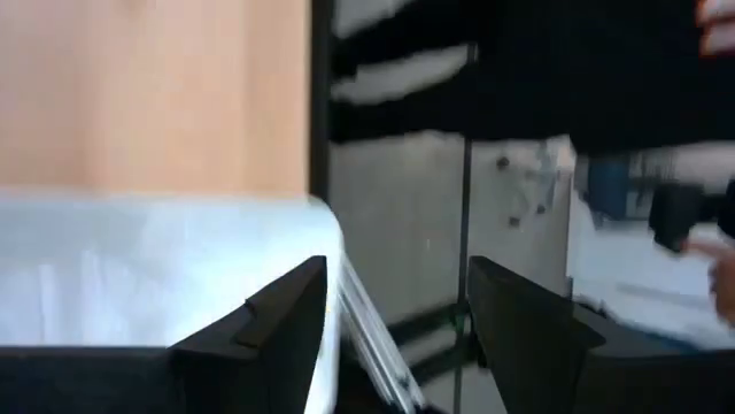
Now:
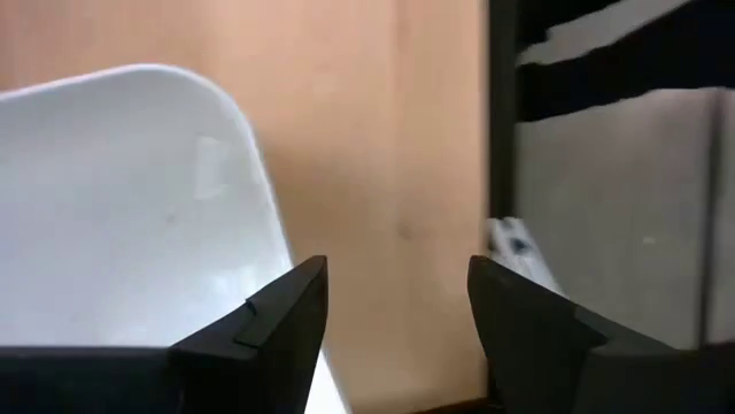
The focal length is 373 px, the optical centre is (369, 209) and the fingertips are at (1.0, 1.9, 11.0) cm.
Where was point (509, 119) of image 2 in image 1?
[324, 136]
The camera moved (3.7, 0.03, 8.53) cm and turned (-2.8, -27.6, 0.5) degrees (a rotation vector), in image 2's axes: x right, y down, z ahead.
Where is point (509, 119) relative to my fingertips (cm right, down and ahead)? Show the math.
Same point in image 1: (324, 136)
Lens distortion: small
Corrected for the turn = (324, 136) rotated by (2.8, 27.6, -0.5) degrees = (510, 111)
Shift in y = 111 - 119 = -8 px, too small to triangulate
Estimated depth ≈ 21.3 cm
Right of the camera = (x - centre x) · depth / focal length = (509 - 369) · 21.3 / 373 = 8.0 cm
Down from the camera = (y - centre y) · depth / focal length = (119 - 209) · 21.3 / 373 = -5.1 cm
Offset = (right, down, depth) - fingertips = (8.0, -5.1, 21.3) - (1.0, 1.9, 11.0) = (7.0, -7.0, 10.3) cm
Is that point where the fingertips would close? no
